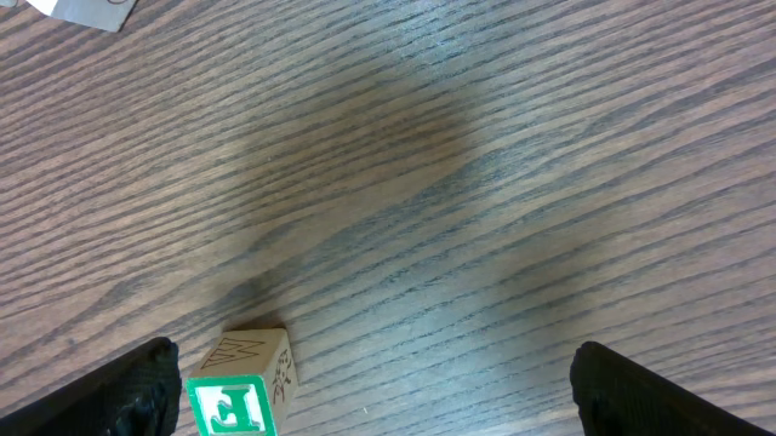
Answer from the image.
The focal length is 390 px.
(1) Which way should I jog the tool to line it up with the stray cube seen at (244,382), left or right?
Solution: Should be left.
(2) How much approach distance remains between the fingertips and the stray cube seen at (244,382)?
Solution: 0.031 meters in the pointing direction.
